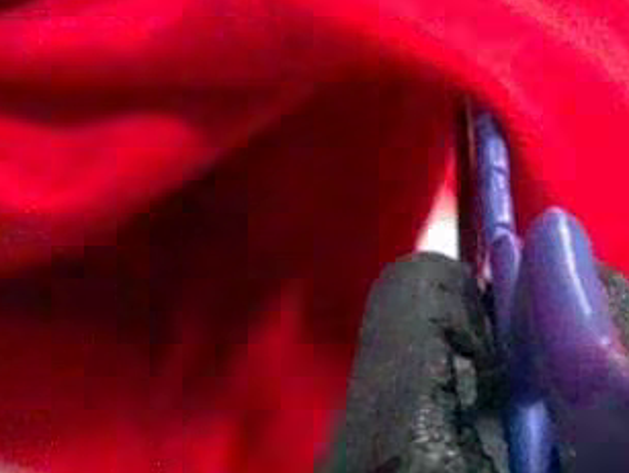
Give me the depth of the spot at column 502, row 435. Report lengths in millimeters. It's roughly 65 mm from the lens.
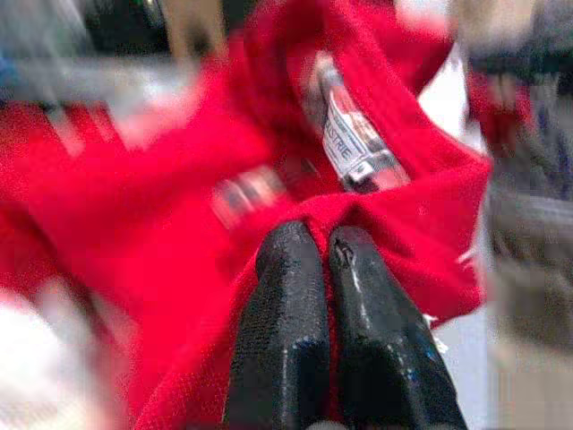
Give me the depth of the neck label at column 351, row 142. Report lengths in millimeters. It's roughly 150 mm from the lens.
